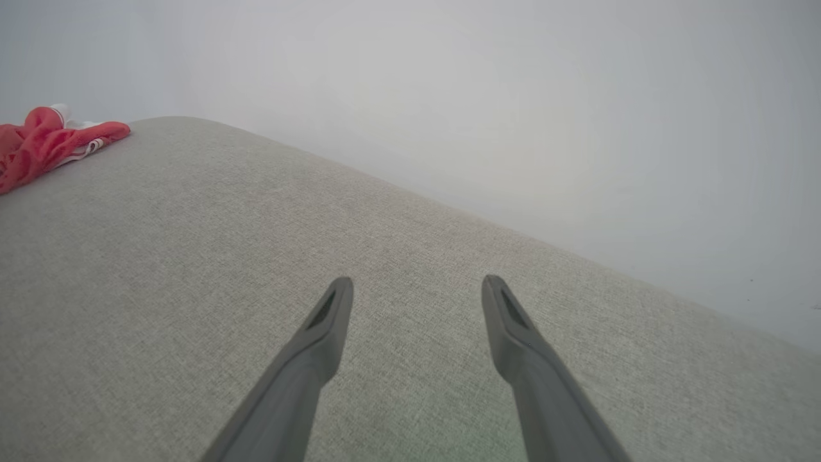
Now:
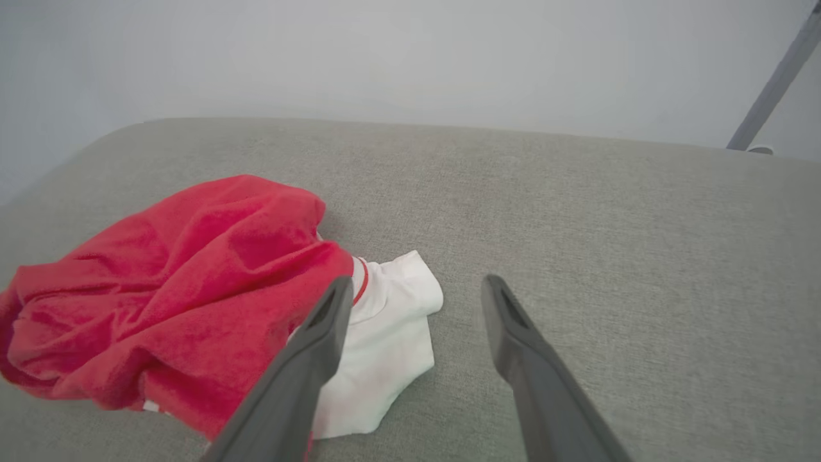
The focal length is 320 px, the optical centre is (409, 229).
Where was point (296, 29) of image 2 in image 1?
[378, 68]
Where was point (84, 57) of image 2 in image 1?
[163, 30]
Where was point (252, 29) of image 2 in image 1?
[329, 53]
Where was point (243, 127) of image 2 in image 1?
[269, 166]
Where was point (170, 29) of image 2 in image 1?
[248, 28]
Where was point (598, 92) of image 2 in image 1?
[752, 268]
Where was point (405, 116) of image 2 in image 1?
[472, 203]
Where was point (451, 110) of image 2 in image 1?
[533, 216]
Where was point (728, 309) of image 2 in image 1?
out of view
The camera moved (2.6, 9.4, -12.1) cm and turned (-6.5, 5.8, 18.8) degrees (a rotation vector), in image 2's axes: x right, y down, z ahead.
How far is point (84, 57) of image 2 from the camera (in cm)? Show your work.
In image 1: (163, 30)
Lens distortion: too large to triangulate
Estimated depth ≈ 65.2 cm
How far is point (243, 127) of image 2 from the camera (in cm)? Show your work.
In image 1: (269, 166)
Lens distortion: small
Corrected for the turn = (269, 166) rotated by (6.5, -5.8, -18.8) degrees = (205, 182)
Parallax in y = 182 - 127 = 55 px
Pixels from centre = 182 - 229 = -47 px
Depth = (focal length × move down - pixels from centre × move ahead) / parallax = (320 × 9.4 - (-47) × (-12.1)) / 55 = (3008 - 568.7) / 55 = 2439.3 / 55 = 44.4 cm
